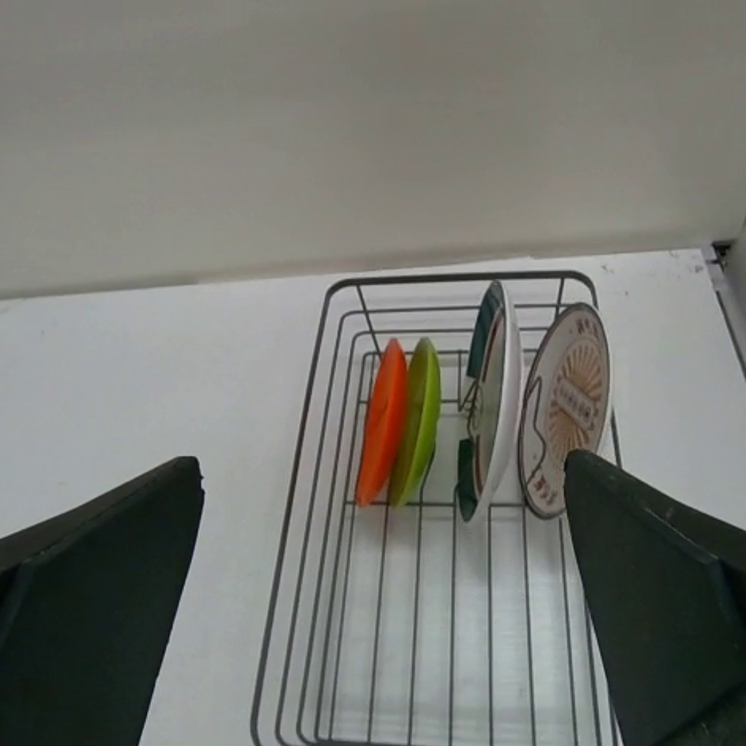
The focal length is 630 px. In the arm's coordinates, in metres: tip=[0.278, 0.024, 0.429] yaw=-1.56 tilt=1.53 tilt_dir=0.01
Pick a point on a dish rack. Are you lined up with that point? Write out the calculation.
Dish rack: at (417, 632)
Spot straight below the gripper: (472, 736)
Error right in the image ≈ -0.039 m
Error up in the image ≈ 0.077 m
Image right, in the arm's axes = (cos(yaw), sin(yaw)) = (cos(-1.56), sin(-1.56)) = (0.011, -1.000)
Image up, in the arm's axes = (-sin(yaw), cos(yaw)) = (1.000, 0.011)
Move = error right × image right + error up × image up = -0.039 × (0.011, -1.000) + 0.077 × (1.000, 0.011) = (0.077, 0.040) m
Goal = tip + move = (0.278, 0.024) + (0.077, 0.040) = (0.355, 0.064) m
Length of the move = √(0.077² + 0.040²) = 0.087 m
Lined up (within 0.02 m)? 0.087 ≥ 0.02, so no
